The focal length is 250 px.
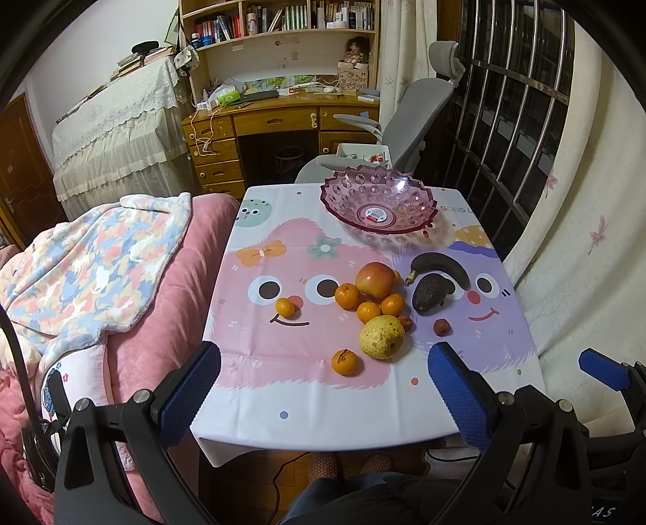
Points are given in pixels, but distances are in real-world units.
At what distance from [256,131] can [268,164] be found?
0.546 metres

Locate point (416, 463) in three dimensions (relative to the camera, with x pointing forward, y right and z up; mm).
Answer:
(720, 373, -749)

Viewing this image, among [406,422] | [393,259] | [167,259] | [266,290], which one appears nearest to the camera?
[406,422]

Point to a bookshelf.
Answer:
[279, 20]

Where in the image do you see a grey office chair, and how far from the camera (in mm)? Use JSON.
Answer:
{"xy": [416, 108], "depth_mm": 714}

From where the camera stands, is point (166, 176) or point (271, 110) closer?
point (271, 110)

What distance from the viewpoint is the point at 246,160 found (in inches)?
56.75

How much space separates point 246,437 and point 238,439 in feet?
0.045

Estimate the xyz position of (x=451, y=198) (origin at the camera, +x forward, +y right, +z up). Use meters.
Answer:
(0.648, 0.388, 0.224)

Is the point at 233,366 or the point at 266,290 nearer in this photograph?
the point at 233,366

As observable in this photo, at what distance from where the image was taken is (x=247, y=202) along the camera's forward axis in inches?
25.21

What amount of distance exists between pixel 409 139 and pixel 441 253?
459 millimetres

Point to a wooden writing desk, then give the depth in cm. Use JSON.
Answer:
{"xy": [279, 117], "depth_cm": 116.0}

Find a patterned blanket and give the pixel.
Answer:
(96,266)

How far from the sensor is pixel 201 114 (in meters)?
1.143

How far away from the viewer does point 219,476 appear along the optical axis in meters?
0.718

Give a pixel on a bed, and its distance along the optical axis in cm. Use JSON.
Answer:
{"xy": [169, 306], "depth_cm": 59.3}

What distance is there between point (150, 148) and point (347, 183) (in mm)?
1331

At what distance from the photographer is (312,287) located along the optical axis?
0.468 metres

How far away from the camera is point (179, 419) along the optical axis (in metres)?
0.069

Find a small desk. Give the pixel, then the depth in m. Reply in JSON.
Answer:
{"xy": [403, 417], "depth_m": 0.317}

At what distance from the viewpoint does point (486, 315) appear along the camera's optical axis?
0.413 metres

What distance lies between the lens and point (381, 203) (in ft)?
2.027
